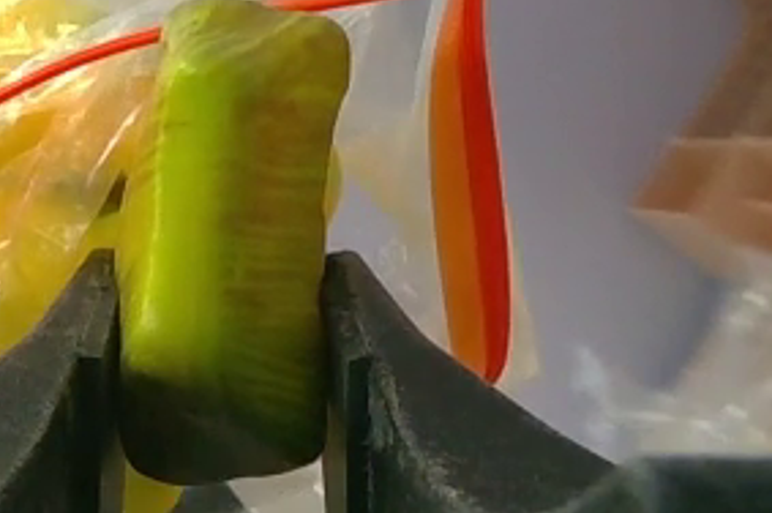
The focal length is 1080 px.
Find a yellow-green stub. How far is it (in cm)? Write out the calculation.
Position in the image: (225, 189)
Opposite edges: (210, 481), (246, 0)
Size in pixels = sqrt((246 - 210)^2 + (481 - 0)^2) = 482 px
True size: about 5.2 cm
Depth = focal length * true size / size in pixels = 1080 * 5.2 / 482 = 11.7 cm
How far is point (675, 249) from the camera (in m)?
0.81
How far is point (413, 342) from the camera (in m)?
0.11
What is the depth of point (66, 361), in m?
0.10
